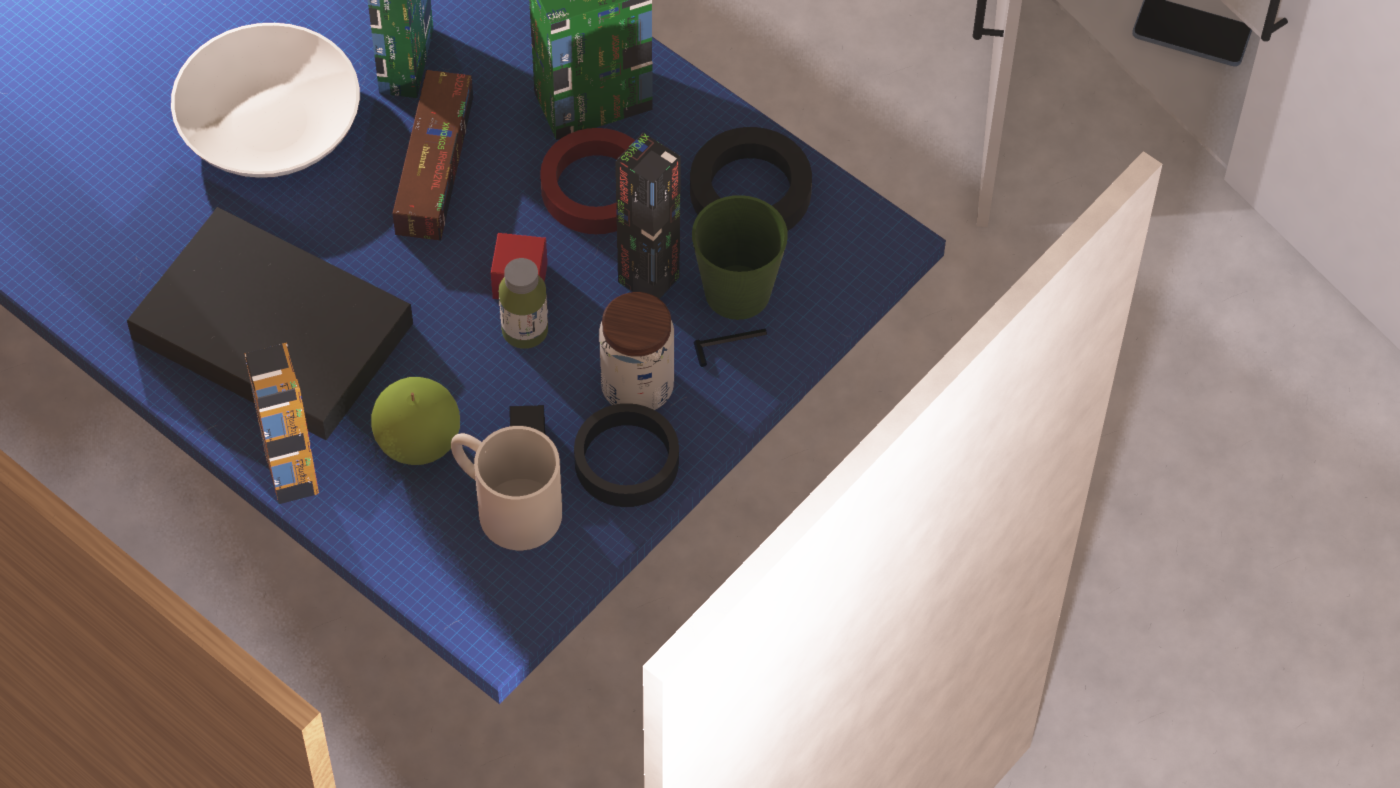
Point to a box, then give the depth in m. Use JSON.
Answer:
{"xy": [433, 155], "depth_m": 3.017}

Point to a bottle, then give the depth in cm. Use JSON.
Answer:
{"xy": [523, 304], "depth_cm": 289.1}

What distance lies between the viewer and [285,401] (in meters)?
2.73

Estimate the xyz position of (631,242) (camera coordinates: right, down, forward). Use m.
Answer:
(-0.062, -0.137, 2.914)

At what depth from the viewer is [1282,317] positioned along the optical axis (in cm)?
399.1

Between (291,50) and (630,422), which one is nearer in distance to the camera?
(630,422)

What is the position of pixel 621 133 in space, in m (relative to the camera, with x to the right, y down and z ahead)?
(-0.074, -0.246, 3.048)

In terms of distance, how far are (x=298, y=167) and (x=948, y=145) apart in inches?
51.96

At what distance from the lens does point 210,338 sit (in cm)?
291.2

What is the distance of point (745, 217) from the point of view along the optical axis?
294.4cm

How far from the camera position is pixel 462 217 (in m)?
3.02

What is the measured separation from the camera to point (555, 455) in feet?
9.14

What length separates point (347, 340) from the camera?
291.3cm

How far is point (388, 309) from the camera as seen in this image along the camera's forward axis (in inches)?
115.37

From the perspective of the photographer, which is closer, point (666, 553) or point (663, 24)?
point (666, 553)

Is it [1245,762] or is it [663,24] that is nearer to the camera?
[1245,762]

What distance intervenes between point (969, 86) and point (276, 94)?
1.32 m

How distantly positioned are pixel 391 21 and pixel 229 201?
229 mm

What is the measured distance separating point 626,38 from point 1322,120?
117.1 cm
